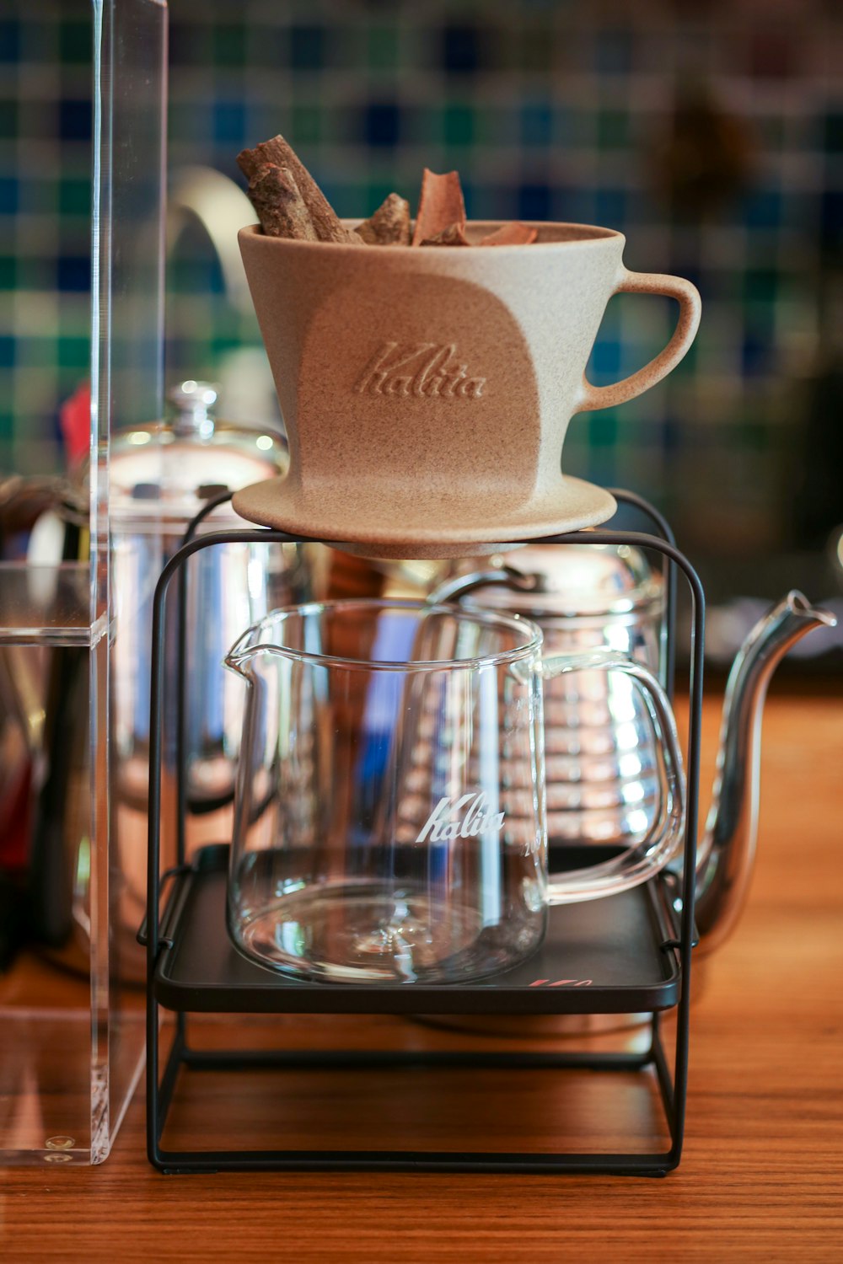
What is the longest measurement of the ceramic coffee dripper at (438, 386) (centimetres)?
16
Based on this photo, what's the distance between the black metal tray at (549, 981) and the bark piece at (303, 184) (centimetres)?
28
What's your best estimate of how long the black metal tray at (549, 981) is (centimetres)?
17
